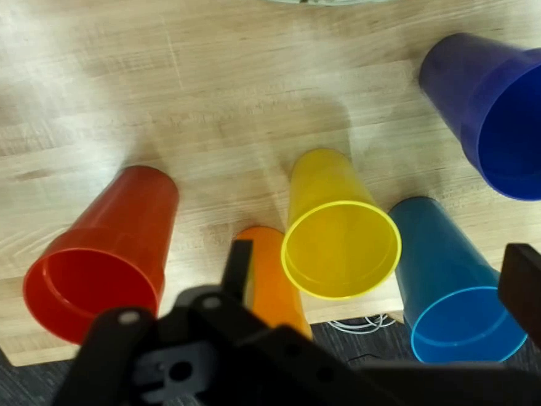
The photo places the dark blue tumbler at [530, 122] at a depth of 12.1in.
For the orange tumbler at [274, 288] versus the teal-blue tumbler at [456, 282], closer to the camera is the teal-blue tumbler.
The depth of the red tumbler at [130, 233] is 13.2in.
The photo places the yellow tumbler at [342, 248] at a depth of 14.8in.
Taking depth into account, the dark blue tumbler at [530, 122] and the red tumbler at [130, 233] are 11.7in apart.
